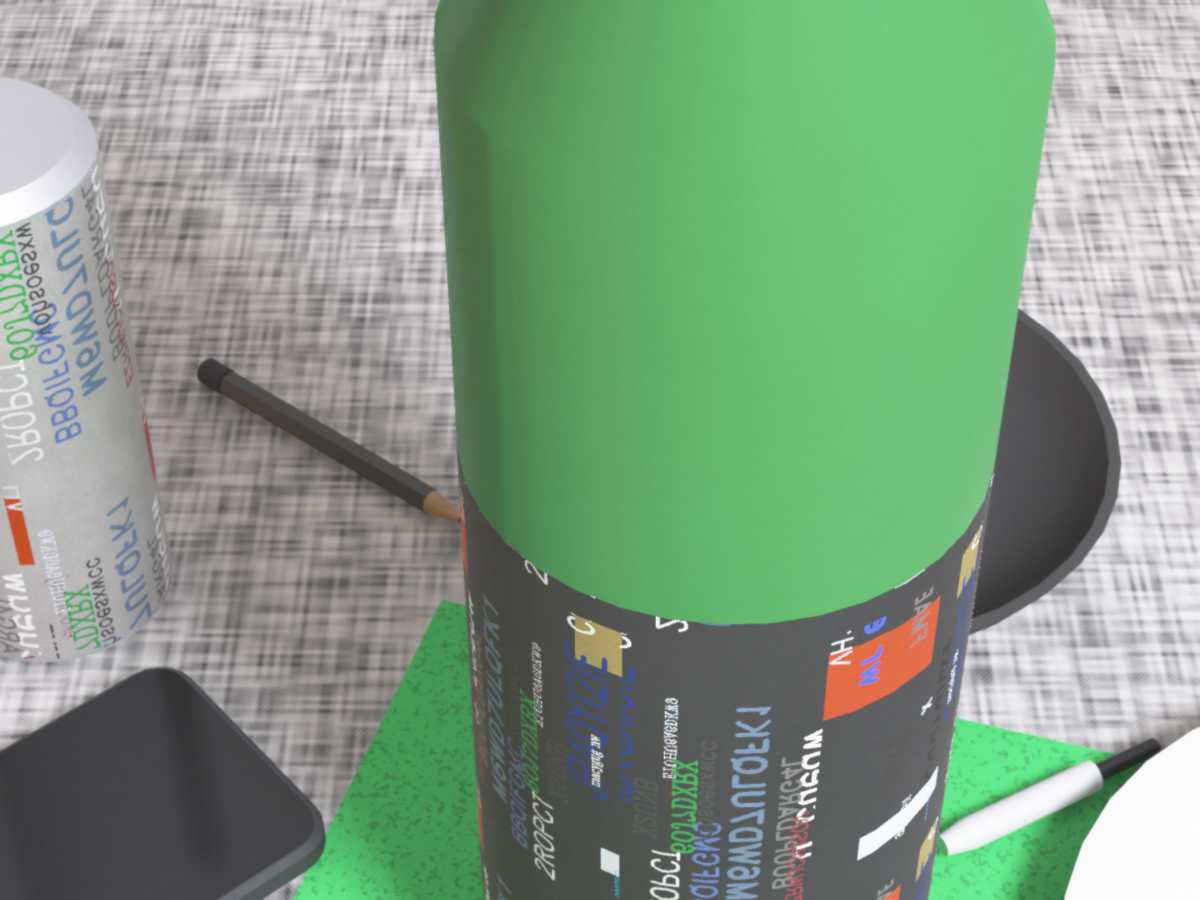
- pixel 203,721 distance from lens (centimetres): 54
- pixel 179,863 depth (centimetres): 51
- Euclidean pixel 1177,877–pixel 895,339 (centimetres): 22
- depth of pixel 1177,877 (centimetres): 50
- the pencil at 325,440 camera distance (centimetres): 61
